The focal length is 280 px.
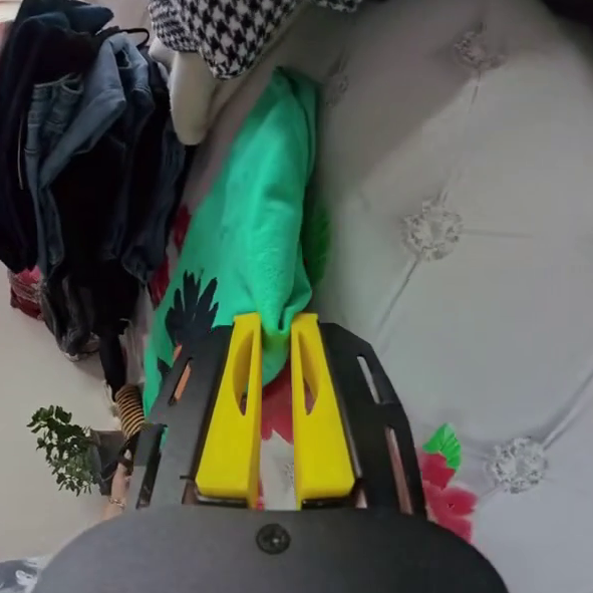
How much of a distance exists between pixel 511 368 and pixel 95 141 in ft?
1.278

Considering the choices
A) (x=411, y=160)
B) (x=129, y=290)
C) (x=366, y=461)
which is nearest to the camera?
(x=366, y=461)

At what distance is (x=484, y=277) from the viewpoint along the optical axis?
4.82 inches

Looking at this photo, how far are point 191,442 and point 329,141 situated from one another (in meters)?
0.203

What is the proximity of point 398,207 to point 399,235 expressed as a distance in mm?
16

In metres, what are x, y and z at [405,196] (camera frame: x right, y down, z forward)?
(0.063, -0.057, 0.152)

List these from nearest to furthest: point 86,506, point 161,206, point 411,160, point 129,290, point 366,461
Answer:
point 366,461
point 411,160
point 161,206
point 129,290
point 86,506

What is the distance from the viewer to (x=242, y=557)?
0.037 meters

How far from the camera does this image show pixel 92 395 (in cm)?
116.7

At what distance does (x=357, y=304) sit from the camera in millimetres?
178

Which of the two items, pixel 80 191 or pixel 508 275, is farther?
pixel 80 191

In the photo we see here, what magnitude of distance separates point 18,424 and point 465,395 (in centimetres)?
171.8

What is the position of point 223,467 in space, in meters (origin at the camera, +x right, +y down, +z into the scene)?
(-0.017, 0.042, 0.060)

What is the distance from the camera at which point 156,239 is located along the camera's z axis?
1.448 ft

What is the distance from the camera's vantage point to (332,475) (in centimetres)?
5.9

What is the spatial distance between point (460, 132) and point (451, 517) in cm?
21.1

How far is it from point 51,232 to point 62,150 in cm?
13.7

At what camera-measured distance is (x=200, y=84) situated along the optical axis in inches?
9.32

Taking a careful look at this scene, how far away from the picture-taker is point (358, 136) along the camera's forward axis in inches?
6.78

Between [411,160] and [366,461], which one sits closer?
[366,461]

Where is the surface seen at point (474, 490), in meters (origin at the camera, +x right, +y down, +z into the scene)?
(0.101, 0.100, 0.115)

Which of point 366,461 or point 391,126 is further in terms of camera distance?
point 391,126

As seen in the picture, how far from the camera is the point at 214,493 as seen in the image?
55 mm
